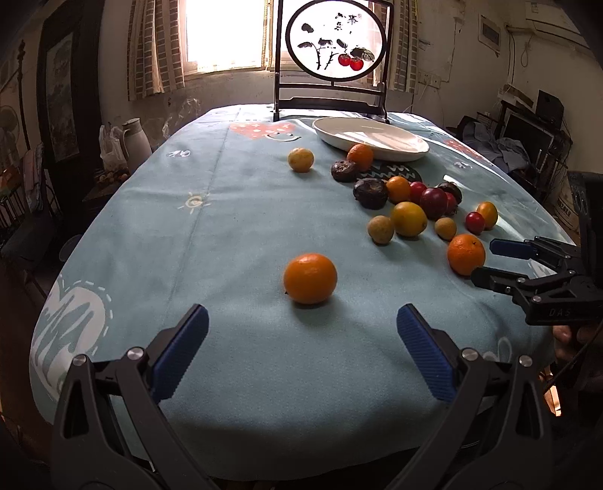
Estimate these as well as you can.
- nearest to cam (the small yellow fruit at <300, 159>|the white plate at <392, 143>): the small yellow fruit
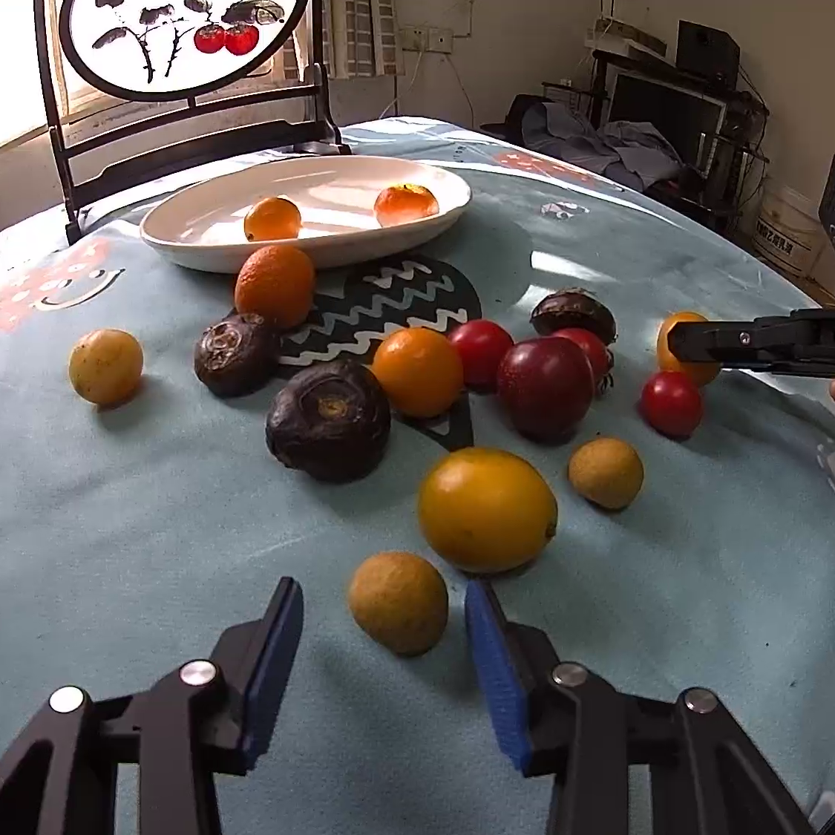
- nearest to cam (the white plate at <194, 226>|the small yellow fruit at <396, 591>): the small yellow fruit
